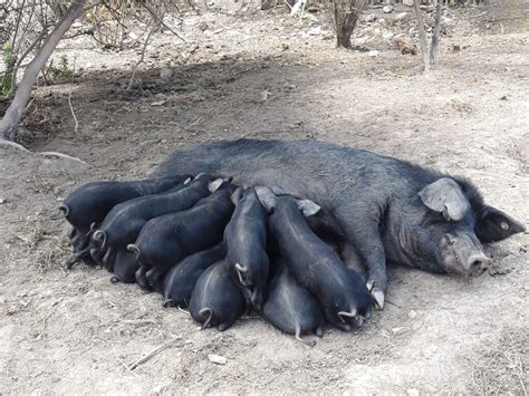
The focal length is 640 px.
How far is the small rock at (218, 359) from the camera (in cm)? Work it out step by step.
Endpoints: (207, 356), (226, 362)
Real size: about 8.4 cm
Size in pixels = sqrt((226 - 207)^2 + (362 - 356)^2) = 20 px
Depth = focal length * real size / size in pixels = 640 * 8.4 / 20 = 268.8 cm
